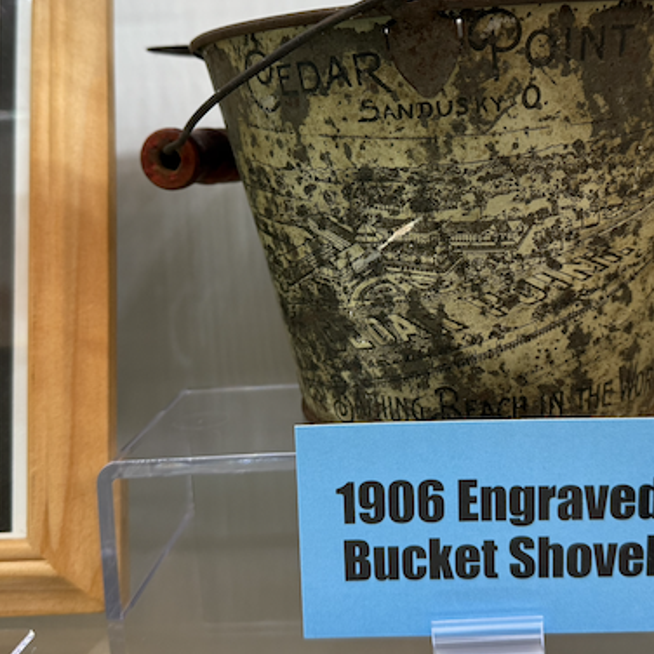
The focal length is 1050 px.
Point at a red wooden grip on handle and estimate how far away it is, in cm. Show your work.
Position in the image: (190, 159)
Edge pixels: (141, 159), (233, 159)
Size in the image = 233 - 141 = 92 px
Physical size ≈ 2.5 cm
Distance = focal length × physical size / size in the image = 1050 × 2.5 / 92 = 28.5 cm
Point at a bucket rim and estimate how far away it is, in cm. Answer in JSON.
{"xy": [498, 2], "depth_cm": 22.4}
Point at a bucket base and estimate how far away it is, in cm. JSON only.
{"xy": [653, 413], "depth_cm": 27.6}
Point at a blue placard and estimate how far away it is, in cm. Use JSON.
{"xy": [498, 526], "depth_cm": 24.4}
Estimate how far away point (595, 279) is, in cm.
25.0
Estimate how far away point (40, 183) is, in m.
0.290
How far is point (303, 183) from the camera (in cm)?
25.1
